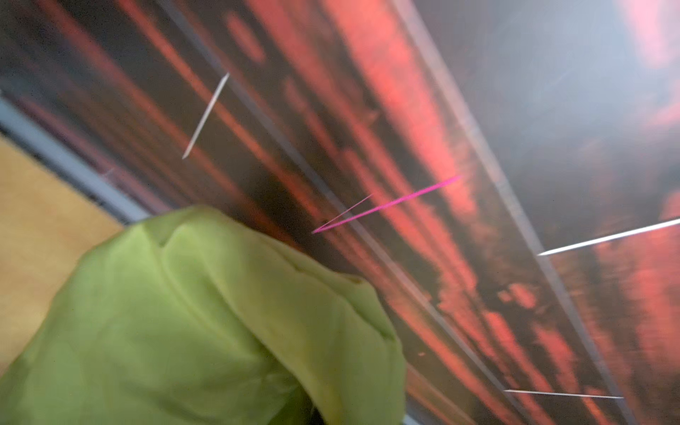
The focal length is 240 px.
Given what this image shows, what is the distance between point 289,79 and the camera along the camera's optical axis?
155 mm

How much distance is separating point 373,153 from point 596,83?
0.115 m

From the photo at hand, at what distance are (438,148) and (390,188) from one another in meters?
0.044

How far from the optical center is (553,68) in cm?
11.3

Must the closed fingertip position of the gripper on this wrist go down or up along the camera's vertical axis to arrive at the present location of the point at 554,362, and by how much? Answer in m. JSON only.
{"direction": "down", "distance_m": 0.092}

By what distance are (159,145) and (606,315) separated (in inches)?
16.70

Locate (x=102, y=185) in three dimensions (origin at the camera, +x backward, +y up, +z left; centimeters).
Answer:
(-30.6, 3.8, 31.9)

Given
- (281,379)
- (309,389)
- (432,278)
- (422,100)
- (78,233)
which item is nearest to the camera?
(309,389)

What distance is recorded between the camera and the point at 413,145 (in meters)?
0.156

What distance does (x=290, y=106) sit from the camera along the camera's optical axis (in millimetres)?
166

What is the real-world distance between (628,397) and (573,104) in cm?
32.2

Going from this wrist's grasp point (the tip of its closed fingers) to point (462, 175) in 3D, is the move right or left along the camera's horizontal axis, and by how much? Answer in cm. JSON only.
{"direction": "right", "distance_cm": 7.4}

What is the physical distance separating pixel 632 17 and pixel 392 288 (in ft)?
0.754

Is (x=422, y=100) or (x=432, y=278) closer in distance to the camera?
(x=422, y=100)

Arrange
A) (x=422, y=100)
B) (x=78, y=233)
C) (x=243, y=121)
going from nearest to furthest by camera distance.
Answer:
(x=422, y=100), (x=243, y=121), (x=78, y=233)

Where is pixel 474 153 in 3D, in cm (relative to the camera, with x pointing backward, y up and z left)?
(-14.7, 3.7, -7.6)

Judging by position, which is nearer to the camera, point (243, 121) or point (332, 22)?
point (332, 22)

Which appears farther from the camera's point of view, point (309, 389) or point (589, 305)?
point (589, 305)

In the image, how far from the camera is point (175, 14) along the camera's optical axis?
0.154 meters

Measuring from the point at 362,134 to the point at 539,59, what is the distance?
0.096 m

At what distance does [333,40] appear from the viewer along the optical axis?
13.5 centimetres

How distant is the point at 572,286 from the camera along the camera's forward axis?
18.5cm

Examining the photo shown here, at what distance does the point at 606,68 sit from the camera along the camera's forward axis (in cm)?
10.7

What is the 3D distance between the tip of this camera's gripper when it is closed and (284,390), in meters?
0.052

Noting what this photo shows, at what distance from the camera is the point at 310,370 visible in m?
0.089

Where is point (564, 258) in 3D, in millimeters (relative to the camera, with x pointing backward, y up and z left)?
(-172, -27, -154)

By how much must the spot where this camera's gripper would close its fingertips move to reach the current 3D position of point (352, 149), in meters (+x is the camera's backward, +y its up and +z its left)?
(-0.077, 0.096, -0.002)
